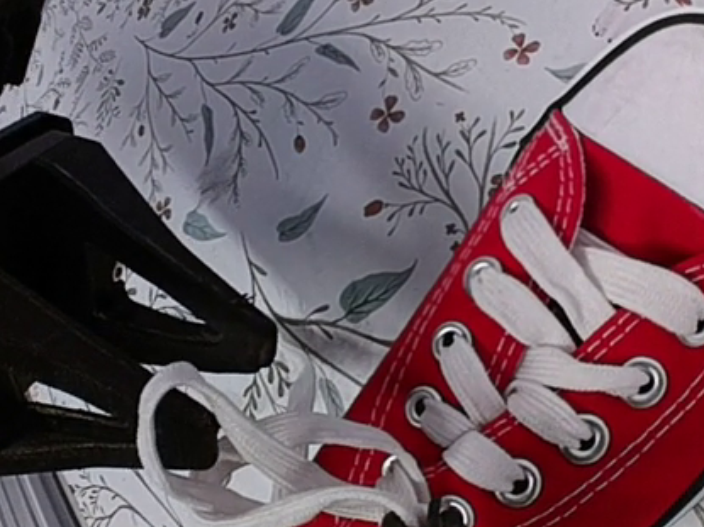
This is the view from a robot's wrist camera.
Q1. Need depth of the spot at pixel (x=250, y=110) from the camera. Tell me briefly.
A1. About 254 mm from the camera.

Q2. Need depth of the spot at pixel (x=100, y=417) from the camera. Tell me briefly.
A2. About 127 mm from the camera.

Q3. Need depth of the spot at pixel (x=377, y=34) from the camera. Tell me briefly.
A3. About 218 mm from the camera.

Q4. Need depth of the spot at pixel (x=660, y=77) from the camera. Tell me briefly.
A4. About 107 mm from the camera.

Q5. Need depth of the spot at pixel (x=509, y=66) from the camera. Tell me briefly.
A5. About 181 mm from the camera.

Q6. Need depth of the spot at pixel (x=440, y=387) from the camera. Tell me briefly.
A6. About 122 mm from the camera.

